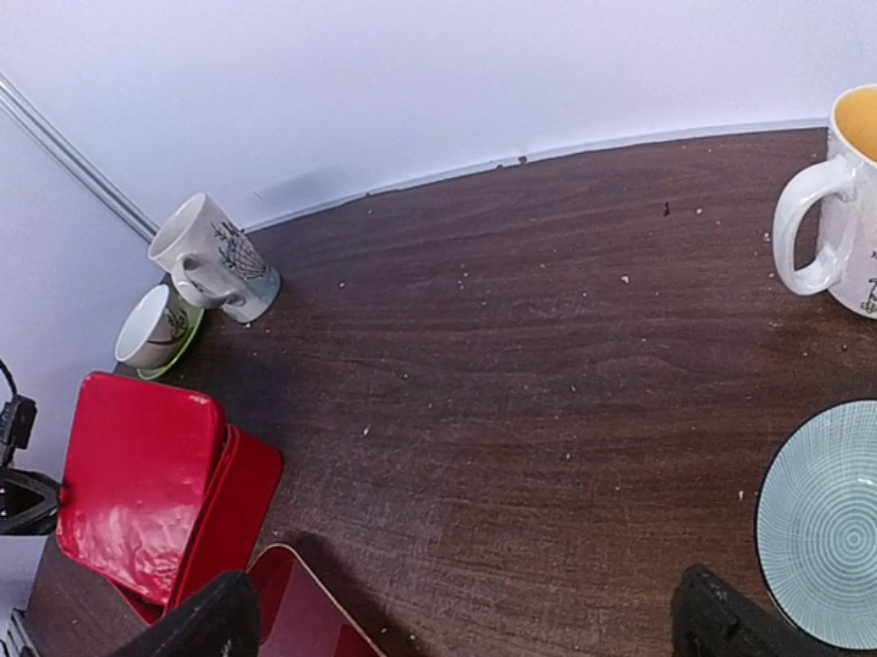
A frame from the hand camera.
Would the yellow-lined mug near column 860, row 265 take up less of the picture if it were relocated to the red lid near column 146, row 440's position?
Yes.
Poking the yellow-lined mug so it moves away from the image's vertical centre line: left or right side?
Left.
Which edge of the photo, right or left, is the yellow-lined mug farther from?
Left.
Pushing it toward the image centre, which direction does the red lid go: right or left?
Right.
If you index the photo as a matrix with rows counted from the top, does the red lid sit in an earlier row than the yellow-lined mug?
No.
If the yellow-lined mug and the red lid were lined up directly in front of the lens without changing how far each is from it, which would stay fully visible, the red lid or the yellow-lined mug?
The yellow-lined mug.
